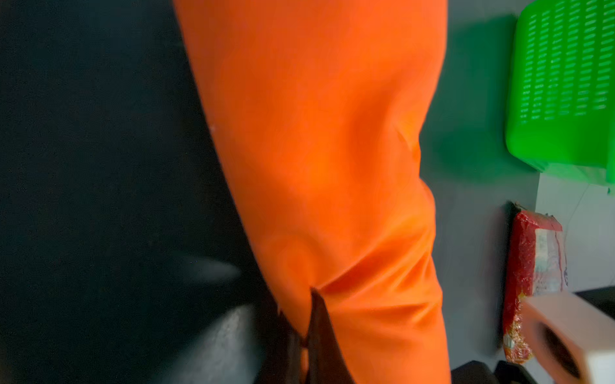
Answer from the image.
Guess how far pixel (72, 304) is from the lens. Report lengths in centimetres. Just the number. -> 6.5
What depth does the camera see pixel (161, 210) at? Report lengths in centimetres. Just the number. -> 7.6
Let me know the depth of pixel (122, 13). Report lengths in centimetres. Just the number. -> 6.4
